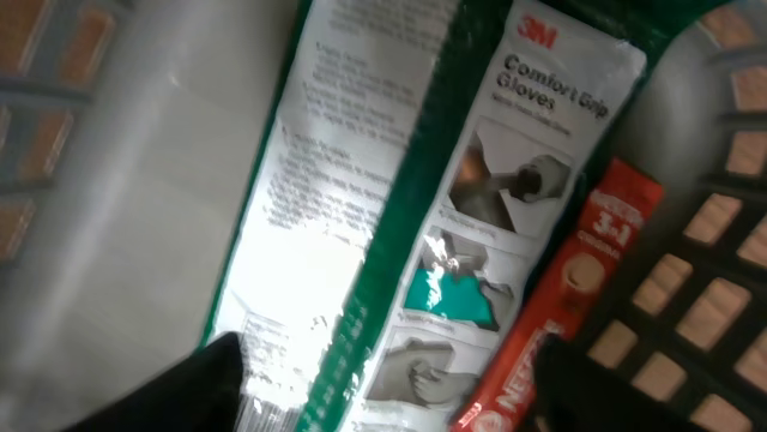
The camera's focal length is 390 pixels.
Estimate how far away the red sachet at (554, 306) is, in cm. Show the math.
Real span ≈ 2.7 cm
Edge pixels: (533, 293), (582, 323)
Span in the image = √((582 - 533)² + (323 - 293)²) = 57 px
Depth = focal length · real span / span in the image = 390 · 2.7 / 57 = 18.5 cm
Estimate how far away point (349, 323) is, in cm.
17.5
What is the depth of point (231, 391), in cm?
9.0
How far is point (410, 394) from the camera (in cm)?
18.5
